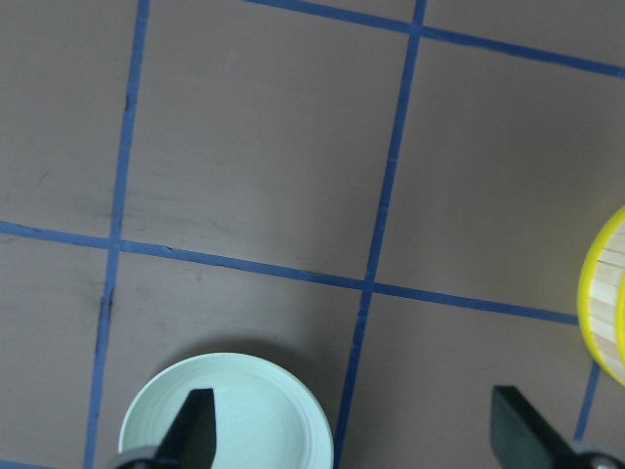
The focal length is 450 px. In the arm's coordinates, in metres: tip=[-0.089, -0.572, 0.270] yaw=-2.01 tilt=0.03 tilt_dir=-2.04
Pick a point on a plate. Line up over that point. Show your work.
Plate: pixel (271, 422)
Where the gripper would land: (318, 266)
Error right in the picture ≈ -0.049 m
Error up in the picture ≈ -0.155 m
Picture right, in the arm's axes = (cos(yaw), sin(yaw)) = (cos(-2.01), sin(-2.01)) = (-0.425, -0.905)
Picture up, in the arm's axes = (-sin(yaw), cos(yaw)) = (0.905, -0.425)
Move = error right · picture right + error up · picture up = -0.049 · (-0.425, -0.905) + (-0.155) · (0.905, -0.425) = (-0.119, 0.110) m
New position = tip + move = (-0.089, -0.572) + (-0.119, 0.110) = (-0.208, -0.462) m
Distance to move = √((-0.119)² + 0.110²) = 0.162 m
Lined up to begin with (within 0.02 m)? 0.162 ≥ 0.02, so no
